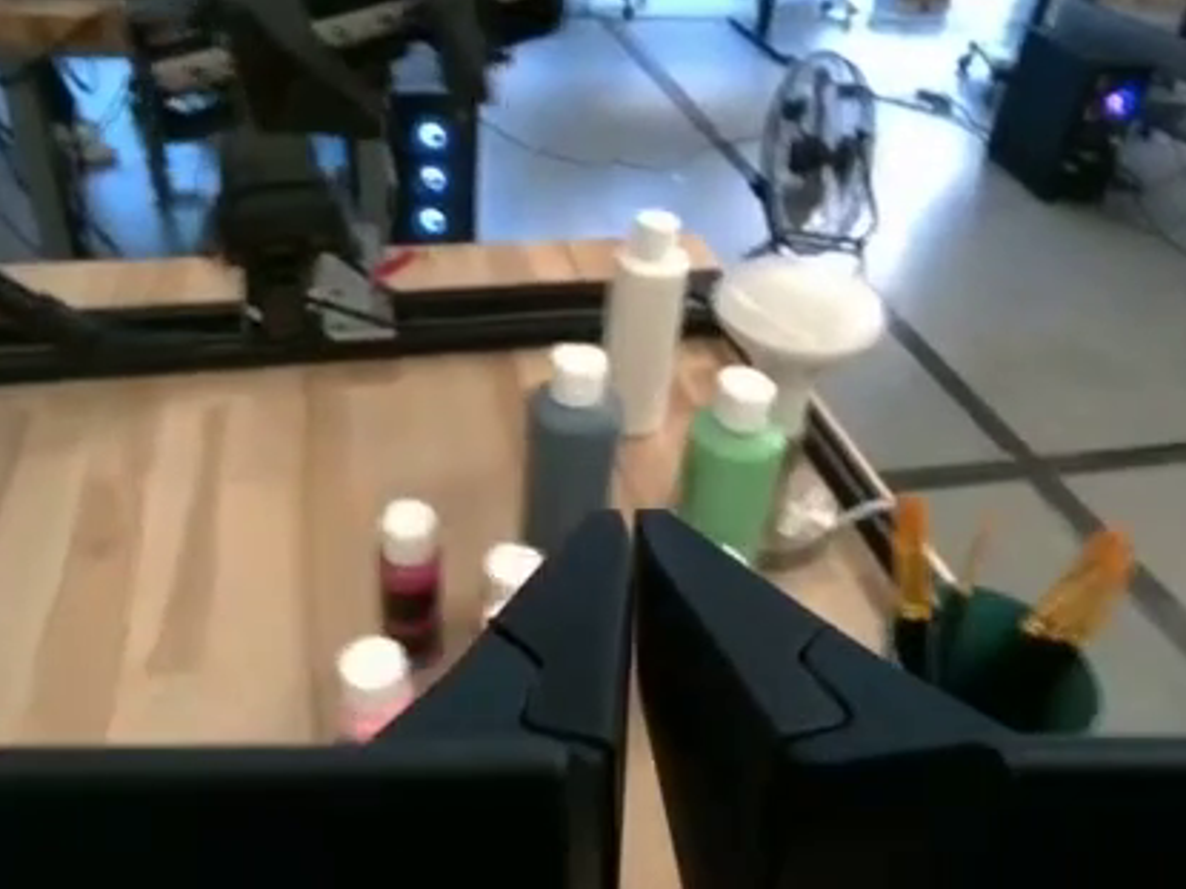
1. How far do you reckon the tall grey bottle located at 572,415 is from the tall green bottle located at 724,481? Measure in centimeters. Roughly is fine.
8 centimeters
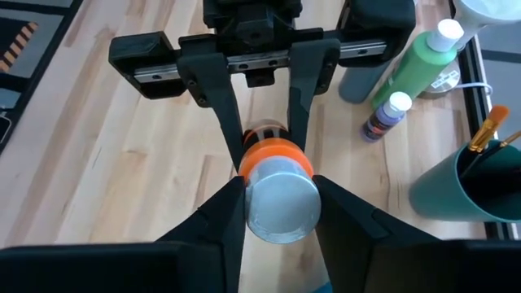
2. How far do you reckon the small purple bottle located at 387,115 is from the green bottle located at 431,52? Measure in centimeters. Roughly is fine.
8 centimeters
